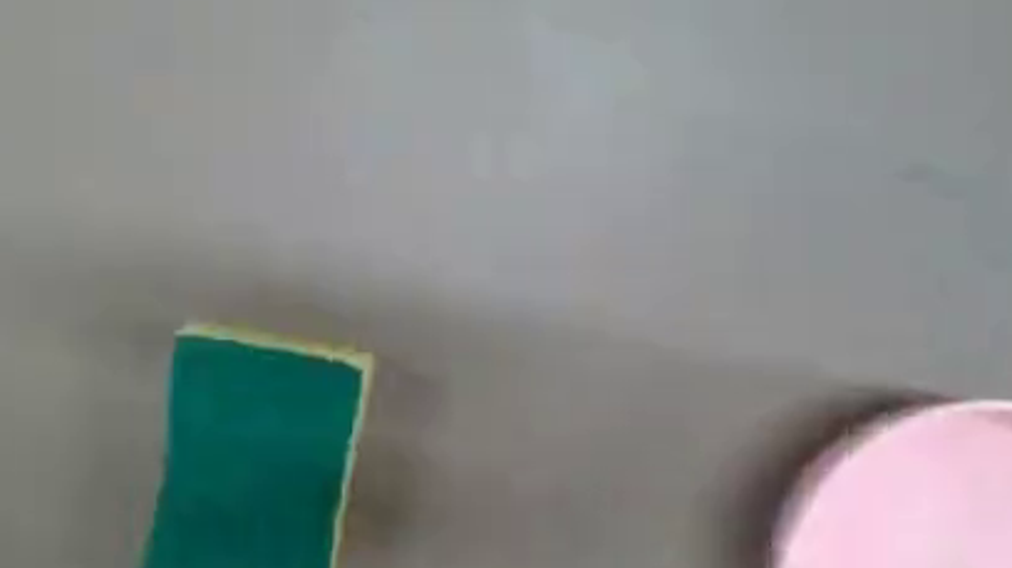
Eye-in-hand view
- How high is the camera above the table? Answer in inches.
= 14.1
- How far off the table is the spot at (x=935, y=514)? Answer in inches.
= 0.6
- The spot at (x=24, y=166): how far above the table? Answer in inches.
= 0.0
